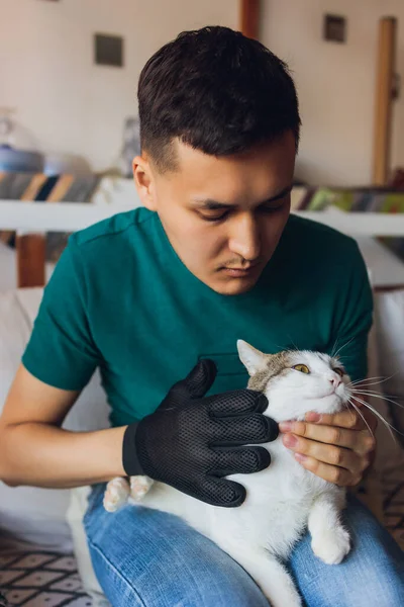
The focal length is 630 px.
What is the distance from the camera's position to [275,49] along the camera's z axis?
10.5ft

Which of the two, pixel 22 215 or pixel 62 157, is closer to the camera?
pixel 22 215

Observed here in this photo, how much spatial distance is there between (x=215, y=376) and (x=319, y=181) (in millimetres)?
2668

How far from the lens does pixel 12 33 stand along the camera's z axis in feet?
9.00

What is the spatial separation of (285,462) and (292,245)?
15.4 inches

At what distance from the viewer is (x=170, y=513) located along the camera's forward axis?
952 mm

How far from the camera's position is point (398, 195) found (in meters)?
2.51

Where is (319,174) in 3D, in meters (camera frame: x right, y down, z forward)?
(0.63, -0.69, 3.39)

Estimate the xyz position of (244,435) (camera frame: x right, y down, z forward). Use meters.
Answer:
(0.05, 0.16, 0.78)

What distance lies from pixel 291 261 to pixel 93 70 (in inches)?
86.7

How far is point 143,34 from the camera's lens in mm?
2943

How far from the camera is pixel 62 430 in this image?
1009mm

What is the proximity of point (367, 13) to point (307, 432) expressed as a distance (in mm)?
3185

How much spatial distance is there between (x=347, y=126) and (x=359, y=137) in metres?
0.09

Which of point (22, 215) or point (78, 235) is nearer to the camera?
point (78, 235)

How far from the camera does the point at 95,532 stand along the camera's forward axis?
992mm

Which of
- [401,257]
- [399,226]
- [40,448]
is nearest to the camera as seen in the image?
[40,448]

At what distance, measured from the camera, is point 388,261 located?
110 inches

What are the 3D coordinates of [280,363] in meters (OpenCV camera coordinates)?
(0.11, 0.08, 0.86)

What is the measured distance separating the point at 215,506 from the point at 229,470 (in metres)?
0.07

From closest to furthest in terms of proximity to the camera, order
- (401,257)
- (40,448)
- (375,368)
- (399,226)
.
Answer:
(40,448) < (375,368) < (399,226) < (401,257)

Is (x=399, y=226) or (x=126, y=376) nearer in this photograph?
(x=126, y=376)

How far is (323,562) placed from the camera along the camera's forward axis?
2.74ft
